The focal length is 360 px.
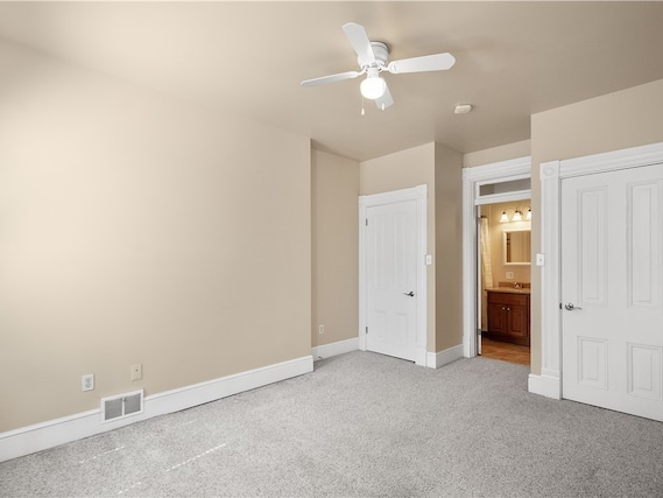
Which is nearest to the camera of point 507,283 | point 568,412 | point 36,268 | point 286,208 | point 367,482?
point 367,482

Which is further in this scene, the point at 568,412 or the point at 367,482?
the point at 568,412

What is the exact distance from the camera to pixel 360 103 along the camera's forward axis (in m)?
3.29

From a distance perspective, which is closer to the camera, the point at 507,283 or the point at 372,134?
the point at 372,134

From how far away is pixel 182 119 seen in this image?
3.25 m

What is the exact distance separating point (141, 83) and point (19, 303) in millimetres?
1884

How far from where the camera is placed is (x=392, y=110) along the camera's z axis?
3.46 m

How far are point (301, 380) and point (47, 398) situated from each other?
7.12 feet

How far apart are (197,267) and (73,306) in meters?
0.96

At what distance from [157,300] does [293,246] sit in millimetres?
1521

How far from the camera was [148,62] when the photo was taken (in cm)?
265

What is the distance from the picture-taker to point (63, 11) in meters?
2.15

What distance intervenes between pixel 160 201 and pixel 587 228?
3.79 m

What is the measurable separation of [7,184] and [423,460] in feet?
10.8

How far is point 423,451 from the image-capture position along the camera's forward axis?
8.09ft

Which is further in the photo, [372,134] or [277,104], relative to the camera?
[372,134]

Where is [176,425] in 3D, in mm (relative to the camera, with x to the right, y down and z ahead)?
(-1232, 1400, 2888)

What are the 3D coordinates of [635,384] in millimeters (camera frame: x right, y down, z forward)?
(2528, 1123, 2959)

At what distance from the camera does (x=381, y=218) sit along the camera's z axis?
5.03m

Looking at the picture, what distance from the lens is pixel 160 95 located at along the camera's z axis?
3.12m

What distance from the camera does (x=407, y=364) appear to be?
4.48 metres

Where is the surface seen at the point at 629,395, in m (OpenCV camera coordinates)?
(2.50, 1.23, 2.98)

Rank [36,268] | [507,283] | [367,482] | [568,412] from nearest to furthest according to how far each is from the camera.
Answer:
[367,482] < [36,268] < [568,412] < [507,283]
